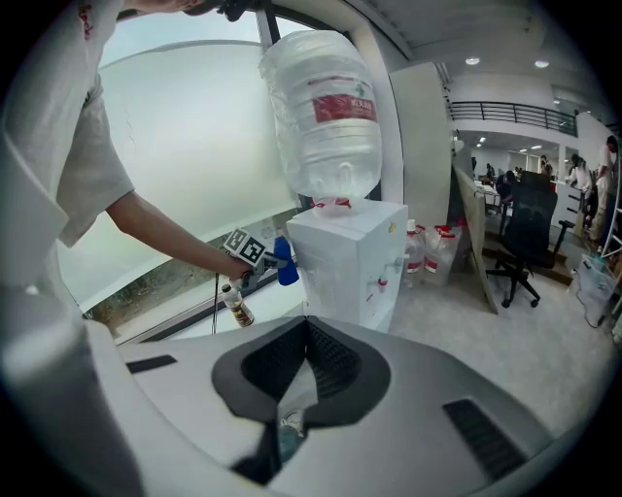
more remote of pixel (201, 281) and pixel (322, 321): Pixel (201, 281)
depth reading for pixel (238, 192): 74.3cm
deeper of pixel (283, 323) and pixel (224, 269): Pixel (224, 269)
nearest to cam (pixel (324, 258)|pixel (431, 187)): Pixel (324, 258)
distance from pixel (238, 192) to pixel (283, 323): 83.3cm
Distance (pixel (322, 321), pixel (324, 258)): 29.1cm
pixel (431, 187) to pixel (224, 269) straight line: 150.7cm
